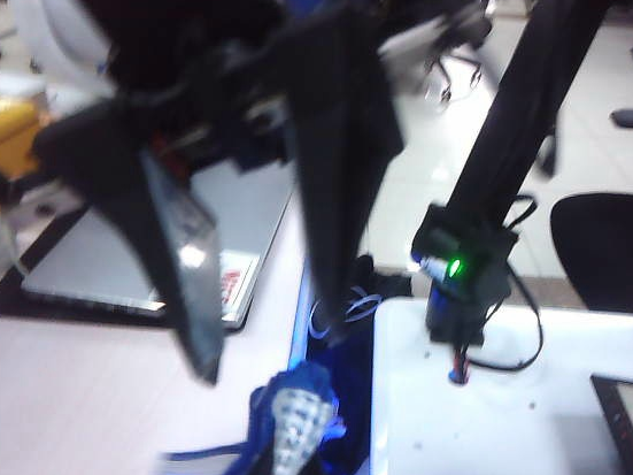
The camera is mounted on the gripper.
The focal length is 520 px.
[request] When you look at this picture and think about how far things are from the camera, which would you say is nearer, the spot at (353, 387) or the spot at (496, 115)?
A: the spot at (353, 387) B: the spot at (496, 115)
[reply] B
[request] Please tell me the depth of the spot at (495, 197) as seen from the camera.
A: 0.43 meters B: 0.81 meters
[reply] A
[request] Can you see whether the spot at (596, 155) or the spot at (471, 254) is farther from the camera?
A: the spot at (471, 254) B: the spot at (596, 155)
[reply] B
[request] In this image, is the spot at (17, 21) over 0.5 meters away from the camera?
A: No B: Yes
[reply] B
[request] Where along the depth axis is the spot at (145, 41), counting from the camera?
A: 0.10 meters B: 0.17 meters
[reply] B
